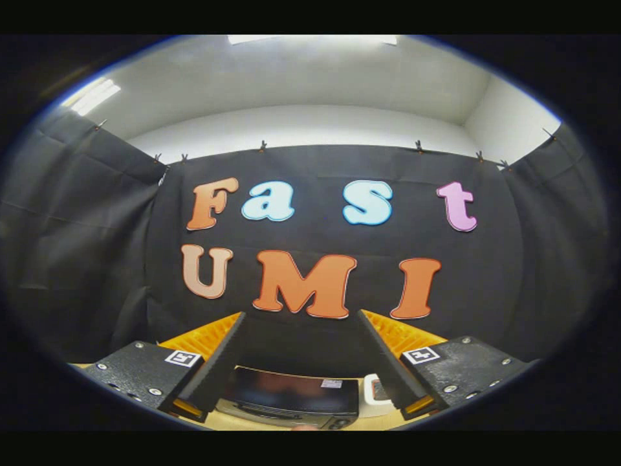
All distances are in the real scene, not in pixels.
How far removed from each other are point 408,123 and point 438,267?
5.860 feet

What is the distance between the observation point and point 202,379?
0.06 meters

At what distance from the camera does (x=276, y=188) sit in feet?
2.99

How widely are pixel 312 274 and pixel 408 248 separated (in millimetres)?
391

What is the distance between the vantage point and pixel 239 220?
90.8 centimetres

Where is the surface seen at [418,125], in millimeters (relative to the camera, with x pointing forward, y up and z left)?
(1677, 1257, -1101)

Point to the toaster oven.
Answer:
(290, 396)

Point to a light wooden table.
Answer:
(374, 424)

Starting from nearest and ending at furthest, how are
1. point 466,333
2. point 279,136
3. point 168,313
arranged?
point 466,333
point 168,313
point 279,136

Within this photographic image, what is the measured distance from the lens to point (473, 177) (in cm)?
76.2

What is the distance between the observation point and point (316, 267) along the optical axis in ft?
2.62

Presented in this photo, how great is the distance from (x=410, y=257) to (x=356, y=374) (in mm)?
584

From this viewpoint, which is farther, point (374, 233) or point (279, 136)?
point (279, 136)

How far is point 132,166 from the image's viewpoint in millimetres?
797

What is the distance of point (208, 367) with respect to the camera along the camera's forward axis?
0.224 ft

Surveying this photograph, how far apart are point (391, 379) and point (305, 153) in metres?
1.01

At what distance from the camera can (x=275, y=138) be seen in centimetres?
176.5

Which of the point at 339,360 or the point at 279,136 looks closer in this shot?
the point at 339,360

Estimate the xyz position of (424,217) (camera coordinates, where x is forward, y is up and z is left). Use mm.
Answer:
(769, 74, -461)
